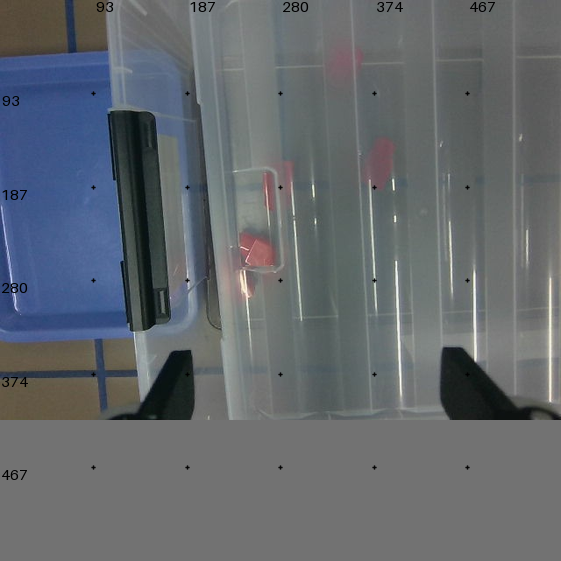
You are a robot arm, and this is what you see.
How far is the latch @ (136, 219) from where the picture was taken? ~31.9cm.
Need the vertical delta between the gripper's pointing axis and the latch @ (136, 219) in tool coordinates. Up: 3.3cm.
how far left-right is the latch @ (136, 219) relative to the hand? Left: 12.9cm.
